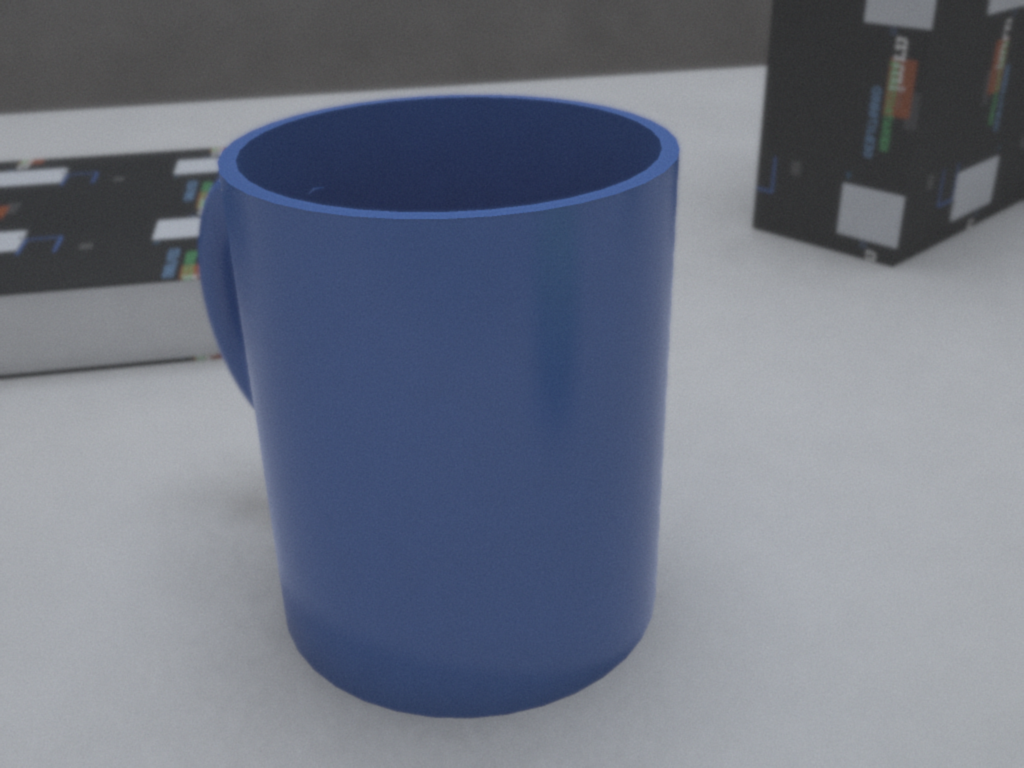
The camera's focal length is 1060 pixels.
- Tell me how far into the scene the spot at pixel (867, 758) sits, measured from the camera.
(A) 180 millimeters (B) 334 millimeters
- A
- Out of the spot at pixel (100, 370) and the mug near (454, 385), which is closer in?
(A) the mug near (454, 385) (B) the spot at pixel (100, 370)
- A
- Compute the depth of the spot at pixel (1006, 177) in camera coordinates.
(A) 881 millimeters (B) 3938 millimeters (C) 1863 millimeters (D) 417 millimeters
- D
